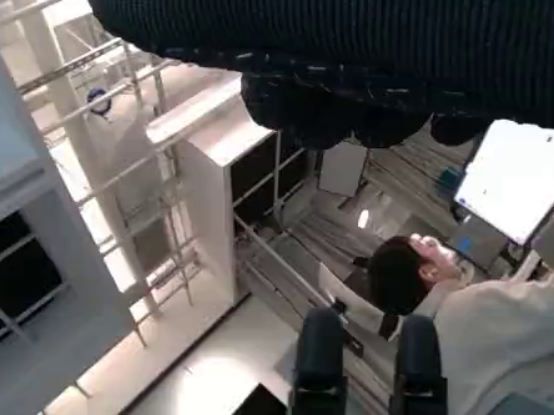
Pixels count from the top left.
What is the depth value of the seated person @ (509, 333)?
34.5 inches
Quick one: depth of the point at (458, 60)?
2.6 inches
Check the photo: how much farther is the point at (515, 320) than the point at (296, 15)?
31.3 inches
